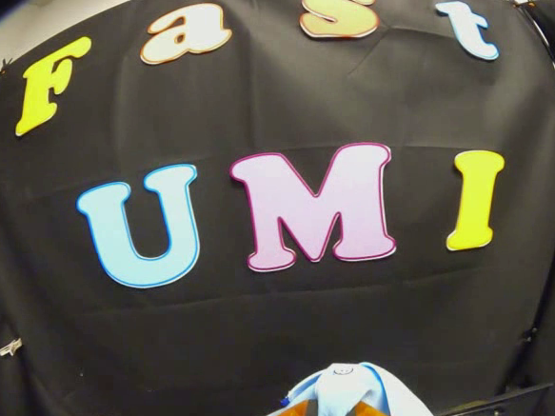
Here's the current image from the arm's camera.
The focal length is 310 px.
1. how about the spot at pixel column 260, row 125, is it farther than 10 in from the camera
Yes
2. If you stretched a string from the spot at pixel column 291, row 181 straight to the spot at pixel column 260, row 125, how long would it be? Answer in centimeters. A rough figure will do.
16 cm
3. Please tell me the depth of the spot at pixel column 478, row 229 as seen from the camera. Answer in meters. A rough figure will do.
0.68 m
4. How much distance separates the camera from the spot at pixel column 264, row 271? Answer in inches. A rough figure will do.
28 in
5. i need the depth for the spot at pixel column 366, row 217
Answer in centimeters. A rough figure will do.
69 cm
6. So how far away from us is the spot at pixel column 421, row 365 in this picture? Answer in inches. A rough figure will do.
29 in
